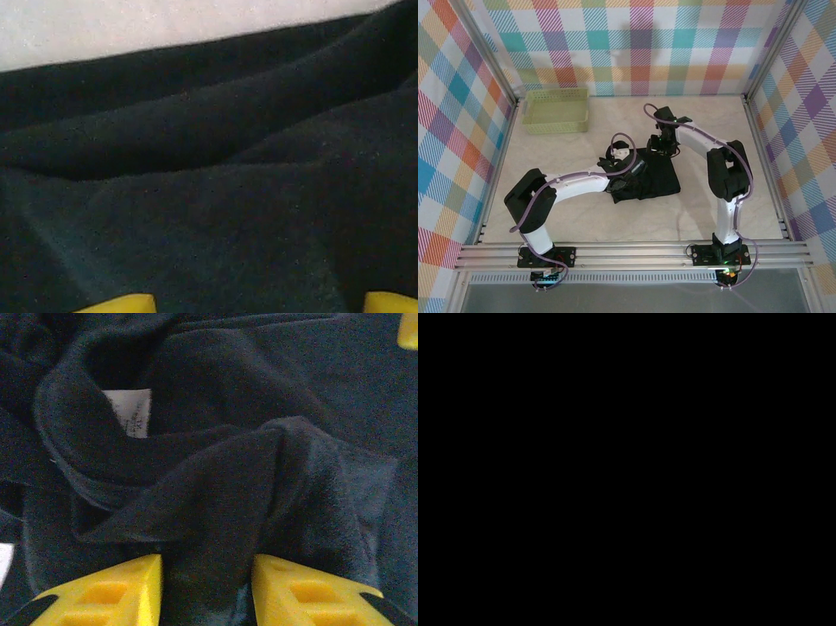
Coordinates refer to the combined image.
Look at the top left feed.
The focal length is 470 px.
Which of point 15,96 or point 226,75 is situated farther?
point 15,96

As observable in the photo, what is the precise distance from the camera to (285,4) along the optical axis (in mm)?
122

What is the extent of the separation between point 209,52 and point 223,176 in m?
0.040

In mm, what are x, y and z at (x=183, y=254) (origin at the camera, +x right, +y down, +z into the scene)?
(-6, 22, 109)

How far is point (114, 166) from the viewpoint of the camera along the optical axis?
13.5 cm

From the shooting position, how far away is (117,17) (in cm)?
14.0

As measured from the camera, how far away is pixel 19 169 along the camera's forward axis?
147mm

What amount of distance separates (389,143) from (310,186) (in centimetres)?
1.9

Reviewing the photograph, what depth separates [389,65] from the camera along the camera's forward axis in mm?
111

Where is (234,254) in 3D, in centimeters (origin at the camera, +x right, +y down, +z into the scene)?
(0.6, 2.2, 10.4)

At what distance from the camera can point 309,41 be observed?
0.393ft

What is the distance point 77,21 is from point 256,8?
0.186 feet

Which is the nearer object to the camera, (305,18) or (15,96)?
(305,18)

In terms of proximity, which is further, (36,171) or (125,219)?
(36,171)

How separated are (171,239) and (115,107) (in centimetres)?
5.0

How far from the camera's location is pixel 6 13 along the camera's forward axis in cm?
15.4

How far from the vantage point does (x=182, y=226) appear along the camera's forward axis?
0.361 feet

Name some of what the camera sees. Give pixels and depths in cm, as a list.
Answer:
- t-shirt [233, 200]: 10.5 cm
